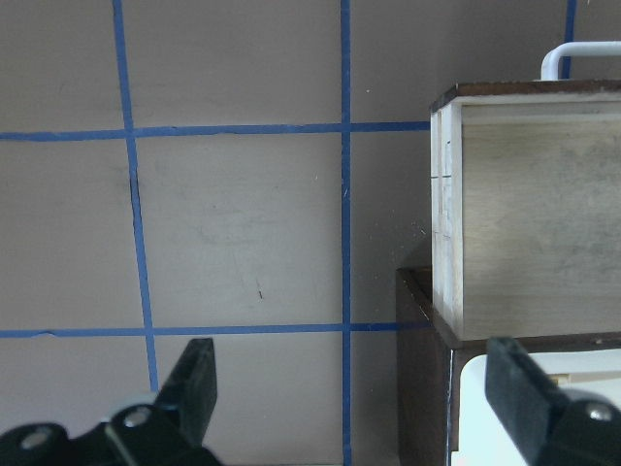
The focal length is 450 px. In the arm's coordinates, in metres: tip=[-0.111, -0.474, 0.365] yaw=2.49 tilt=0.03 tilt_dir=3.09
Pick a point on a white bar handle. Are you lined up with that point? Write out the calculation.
White bar handle: at (572, 49)
Going straight down, the gripper lands at: (328, 205)
Error right in the image ≈ 0.189 m
Error up in the image ≈ 0.138 m
Image right, in the arm's axes = (cos(yaw), sin(yaw)) = (cos(2.49), sin(2.49)) = (-0.795, 0.606)
Image up, in the arm's axes = (-sin(yaw), cos(yaw)) = (-0.606, -0.795)
Move = error right · image right + error up · image up = 0.189 · (-0.795, 0.606) + 0.138 · (-0.606, -0.795) = (-0.234, 0.005) m
Goal = tip + move = (-0.111, -0.474) + (-0.234, 0.005) = (-0.345, -0.469) m
Length of the move = √((-0.234)² + 0.005²) = 0.234 m
Lined up (within 0.02 m)? 0.234 ≥ 0.02, so no
